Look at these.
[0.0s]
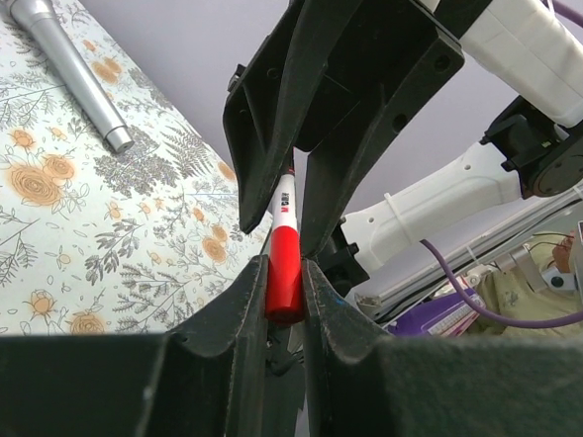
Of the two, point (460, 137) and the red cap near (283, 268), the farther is point (460, 137).
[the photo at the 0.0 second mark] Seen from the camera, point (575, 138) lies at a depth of 36 cm.
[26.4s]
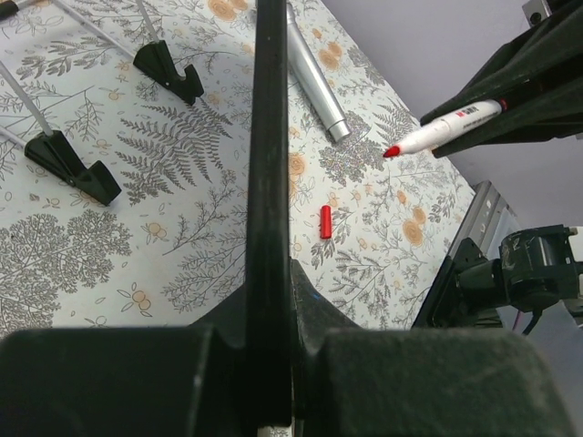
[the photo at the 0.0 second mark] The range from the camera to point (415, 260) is 80 cm.
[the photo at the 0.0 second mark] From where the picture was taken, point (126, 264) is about 37 cm away.
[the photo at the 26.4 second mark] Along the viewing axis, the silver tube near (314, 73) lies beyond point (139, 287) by 20 cm.
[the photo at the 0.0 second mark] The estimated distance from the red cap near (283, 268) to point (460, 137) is 67 cm.
